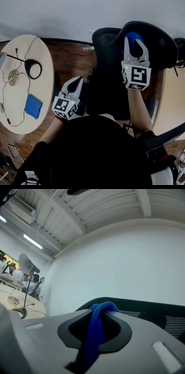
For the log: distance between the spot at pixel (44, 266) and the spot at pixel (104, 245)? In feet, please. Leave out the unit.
11.8
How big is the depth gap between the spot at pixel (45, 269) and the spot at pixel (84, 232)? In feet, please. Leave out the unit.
4.5
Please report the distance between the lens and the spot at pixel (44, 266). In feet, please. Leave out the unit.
9.2
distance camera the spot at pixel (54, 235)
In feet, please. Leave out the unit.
5.8
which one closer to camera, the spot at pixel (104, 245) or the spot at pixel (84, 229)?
spot at pixel (104, 245)
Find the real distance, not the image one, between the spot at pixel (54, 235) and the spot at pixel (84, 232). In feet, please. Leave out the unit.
4.9
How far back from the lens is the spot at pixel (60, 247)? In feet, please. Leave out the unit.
7.4
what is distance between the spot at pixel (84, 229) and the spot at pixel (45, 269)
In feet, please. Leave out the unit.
9.4
